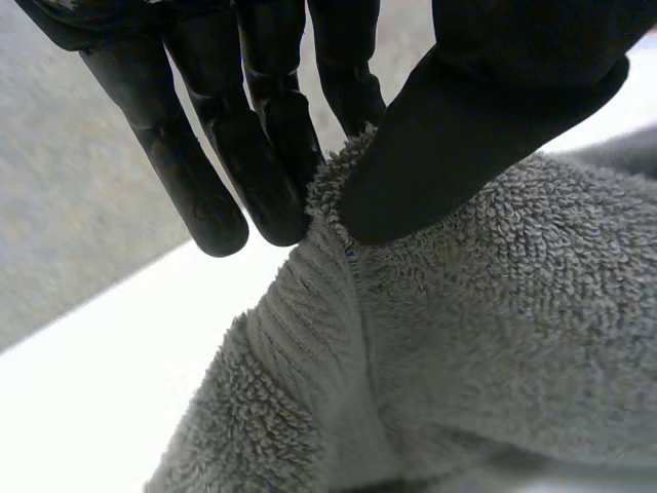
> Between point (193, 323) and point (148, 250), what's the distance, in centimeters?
29.4 cm
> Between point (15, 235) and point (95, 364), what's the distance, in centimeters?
28.3 cm
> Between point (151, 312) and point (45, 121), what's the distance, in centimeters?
32.6 cm
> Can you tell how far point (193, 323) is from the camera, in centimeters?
I'd estimate 43.2 cm.
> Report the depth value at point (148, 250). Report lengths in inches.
26.3 in or so.
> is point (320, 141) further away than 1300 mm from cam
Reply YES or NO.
NO
